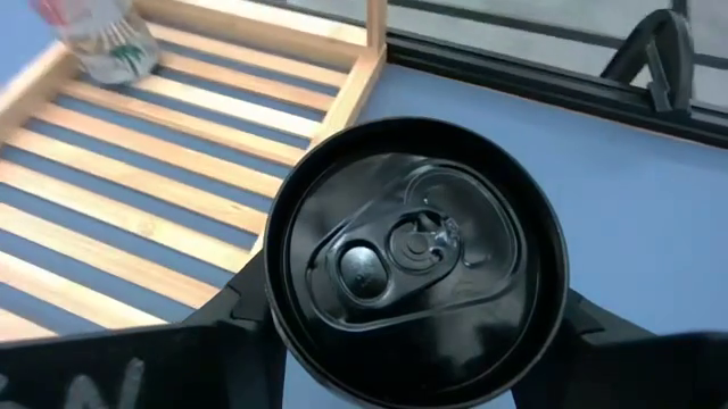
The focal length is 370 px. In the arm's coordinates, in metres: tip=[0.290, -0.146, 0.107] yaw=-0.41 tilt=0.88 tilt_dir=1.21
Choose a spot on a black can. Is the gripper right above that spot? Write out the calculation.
Black can: pixel (415, 255)
Going straight down, the gripper lands at: (406, 268)
Offset right in the image ≈ 0.000 m
Offset up in the image ≈ -0.011 m (measured parallel to the ground, though from here the point appears above the landing spot)
Image right, in the arm's axes = (cos(yaw), sin(yaw)) = (cos(-0.41), sin(-0.41)) = (0.917, -0.399)
Image up, in the arm's axes = (-sin(yaw), cos(yaw)) = (0.399, 0.917)
Move = offset right × image right + offset up × image up = 0.000 × (0.917, -0.399) + (-0.011) × (0.399, 0.917) = (-0.004, -0.010) m
Target = tip + move = (0.290, -0.146) + (-0.004, -0.010) = (0.286, -0.156) m
Distance to move = √((-0.004)² + (-0.010)²) = 0.011 m
Lined up (within 0.02 m)? 0.011 < 0.02, so yes
